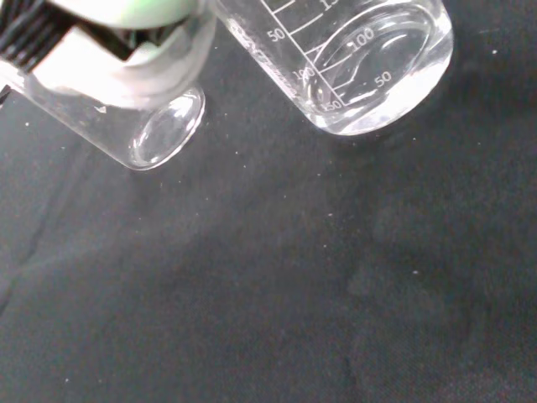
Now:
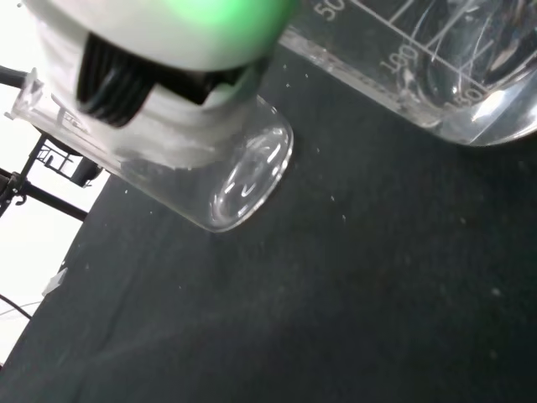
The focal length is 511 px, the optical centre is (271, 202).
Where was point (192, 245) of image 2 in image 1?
[113, 179]
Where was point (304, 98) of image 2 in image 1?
[213, 68]
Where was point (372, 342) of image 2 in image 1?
[259, 245]
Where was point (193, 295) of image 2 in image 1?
[118, 218]
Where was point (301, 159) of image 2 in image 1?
[212, 120]
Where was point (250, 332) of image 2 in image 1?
[172, 243]
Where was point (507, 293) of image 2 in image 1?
[336, 216]
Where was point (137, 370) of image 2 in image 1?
[68, 275]
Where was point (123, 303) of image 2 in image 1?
[43, 225]
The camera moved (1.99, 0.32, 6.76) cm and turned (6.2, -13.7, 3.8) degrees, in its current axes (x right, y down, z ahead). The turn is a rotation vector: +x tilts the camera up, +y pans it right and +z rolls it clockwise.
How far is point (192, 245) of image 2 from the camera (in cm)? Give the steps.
Match in image 1: (113, 179)
Lens distortion: small
Corrected for the turn = (113, 179) rotated by (-6.2, 13.7, -3.8) degrees = (240, 241)
Shift in x = 240 - 192 = 48 px
Pixels from centre = 240 - 271 = -31 px
Depth = (focal length × move right - pixels from centre × move ahead) / shift = (511 × 1.99 - (-31) × 6.76) / 48 = (1016.89 - (-209.56)) / 48 = 1226.45 / 48 = 25.6 cm
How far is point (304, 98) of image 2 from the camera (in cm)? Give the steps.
Match in image 1: (213, 68)
Lens distortion: small
Corrected for the turn = (213, 68) rotated by (-6.2, 13.7, -3.8) degrees = (329, 126)
Shift in y = 126 - 98 = 28 px
Pixels from centre = 126 - 202 = -76 px
Depth = (focal length × move down - pixels from centre × move ahead) / shift = (511 × 0.32 - (-76) × 6.76) / 28 = (163.52 - (-513.76)) / 28 = 677.28 / 28 = 24.2 cm
